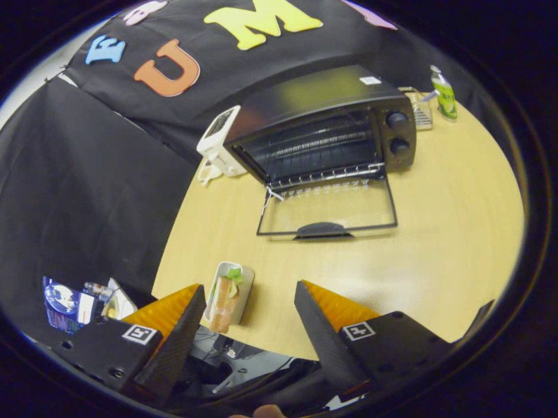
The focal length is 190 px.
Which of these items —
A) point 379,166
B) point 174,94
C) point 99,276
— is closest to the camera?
point 379,166

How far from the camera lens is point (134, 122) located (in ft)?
2.054

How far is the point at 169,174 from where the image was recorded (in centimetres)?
91.5

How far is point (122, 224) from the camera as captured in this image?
81.4 cm

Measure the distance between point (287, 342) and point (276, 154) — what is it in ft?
1.562

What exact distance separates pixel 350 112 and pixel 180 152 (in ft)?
2.918

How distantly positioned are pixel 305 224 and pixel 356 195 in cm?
12.3

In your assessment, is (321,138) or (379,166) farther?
(321,138)

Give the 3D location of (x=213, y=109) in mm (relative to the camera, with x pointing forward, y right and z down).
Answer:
(628, -248, -473)

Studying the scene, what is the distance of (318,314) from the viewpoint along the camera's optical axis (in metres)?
0.092

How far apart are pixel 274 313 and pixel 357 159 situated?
0.385 meters

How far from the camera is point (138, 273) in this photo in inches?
36.77

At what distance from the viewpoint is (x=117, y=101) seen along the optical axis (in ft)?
1.582

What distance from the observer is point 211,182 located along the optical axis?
2.072ft

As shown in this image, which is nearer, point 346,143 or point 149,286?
point 346,143

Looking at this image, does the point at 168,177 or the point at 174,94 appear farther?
the point at 168,177

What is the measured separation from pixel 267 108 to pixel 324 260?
13.18 inches

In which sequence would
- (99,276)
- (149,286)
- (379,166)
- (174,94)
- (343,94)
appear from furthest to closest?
1. (149,286)
2. (99,276)
3. (174,94)
4. (379,166)
5. (343,94)

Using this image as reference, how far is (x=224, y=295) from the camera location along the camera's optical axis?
24.4 centimetres

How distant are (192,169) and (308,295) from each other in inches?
41.84

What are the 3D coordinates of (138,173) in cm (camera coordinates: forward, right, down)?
(78.5, -75.1, -23.2)

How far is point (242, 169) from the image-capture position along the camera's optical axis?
0.510m

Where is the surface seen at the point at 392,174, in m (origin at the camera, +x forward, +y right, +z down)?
(0.327, 0.236, -0.080)
